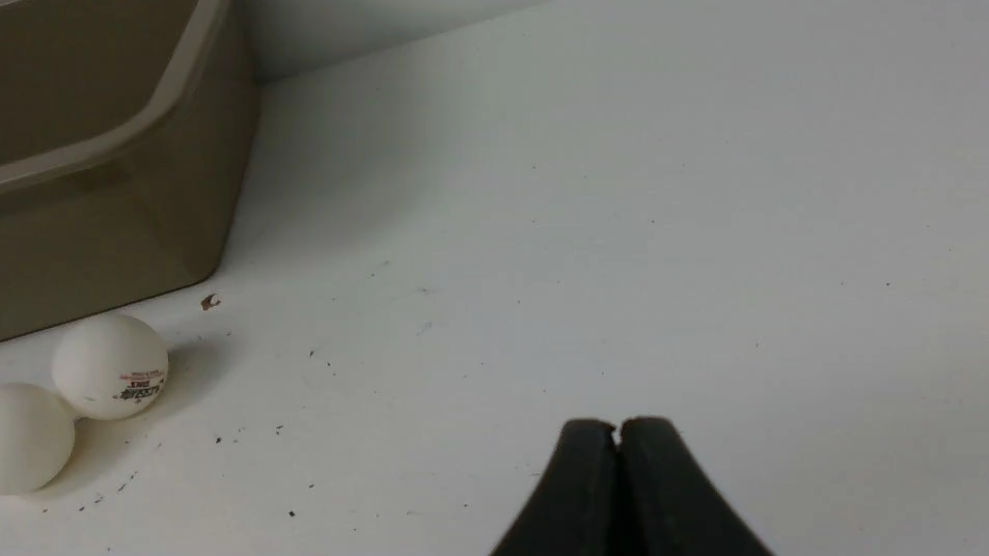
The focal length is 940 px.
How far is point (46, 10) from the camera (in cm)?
51.2
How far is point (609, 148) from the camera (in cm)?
43.1
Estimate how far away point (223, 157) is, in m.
0.46
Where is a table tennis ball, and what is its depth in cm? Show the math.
Pixel: (110, 360)
Opposite edges: (70, 329), (150, 403)
Span in the image = sqrt((150 - 70)^2 + (403 - 329)^2) = 109 px
Physical span ≈ 3.9 cm
Distance = focal length * physical span / span in the image = 940 * 3.9 / 109 = 33.6 cm
